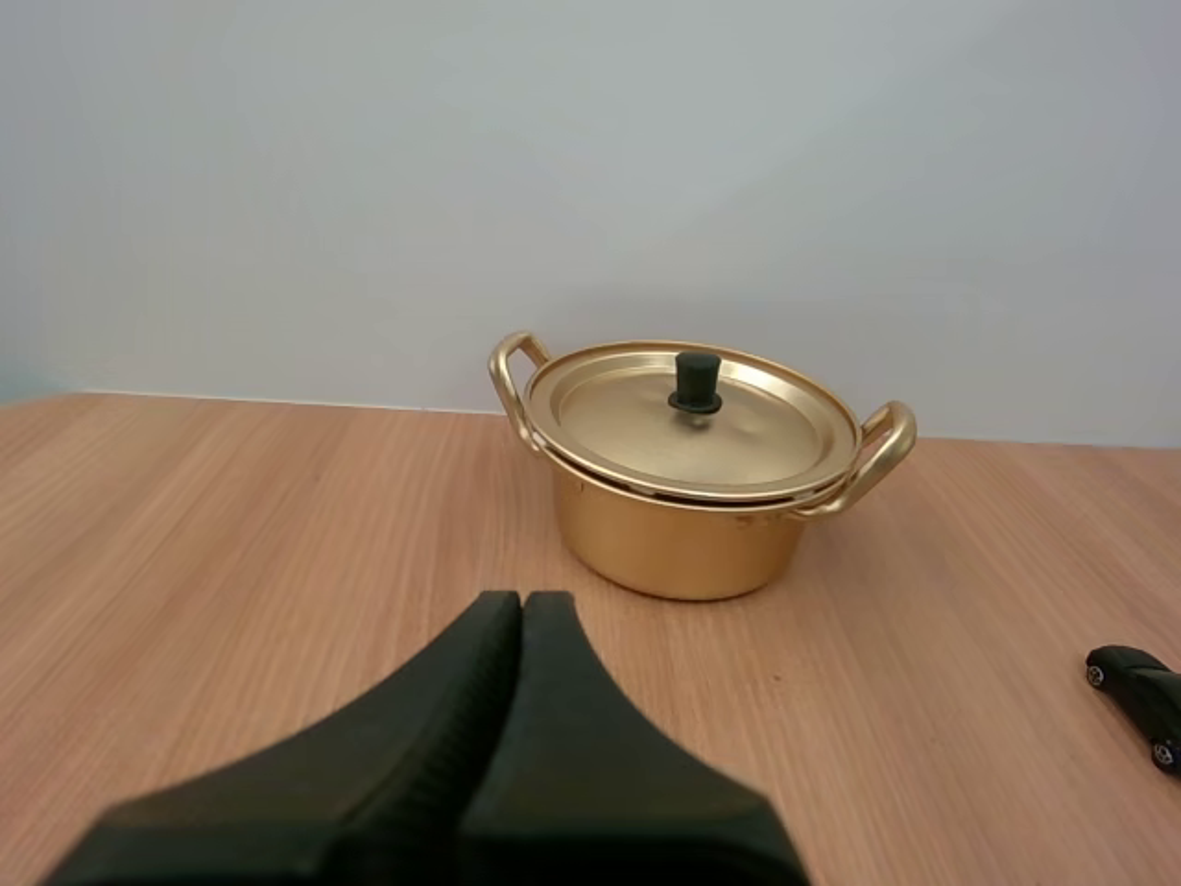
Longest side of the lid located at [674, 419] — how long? Around 161 mm
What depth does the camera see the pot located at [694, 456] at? Around 321 mm
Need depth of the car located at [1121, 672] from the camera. Around 300 mm
